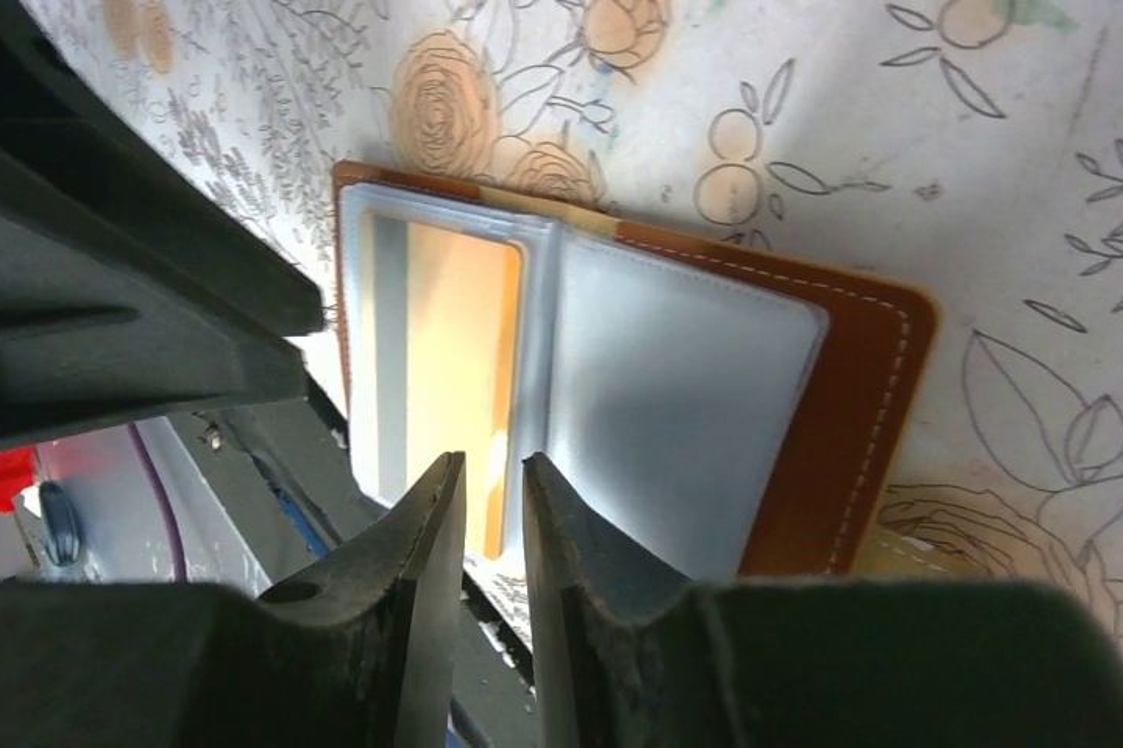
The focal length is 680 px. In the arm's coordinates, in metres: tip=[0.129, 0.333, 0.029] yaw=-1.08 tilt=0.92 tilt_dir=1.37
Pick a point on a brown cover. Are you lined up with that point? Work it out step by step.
Brown cover: pixel (841, 443)
Spot straight below the gripper: (565, 431)
Offset right in the picture ≈ 0.065 m
Offset up in the picture ≈ 0.021 m
Picture right, in the arm's axes = (cos(yaw), sin(yaw)) = (cos(-1.08), sin(-1.08)) = (0.471, -0.882)
Picture up, in the arm's axes = (-sin(yaw), cos(yaw)) = (0.882, 0.471)
Move = offset right · picture right + offset up · picture up = 0.065 · (0.471, -0.882) + 0.021 · (0.882, 0.471) = (0.049, -0.047) m
New position = tip + move = (0.129, 0.333) + (0.049, -0.047) = (0.178, 0.286) m
Distance to move = √(0.049² + (-0.047)²) = 0.068 m
Lined up (within 0.02 m)? 0.068 ≥ 0.02, so no
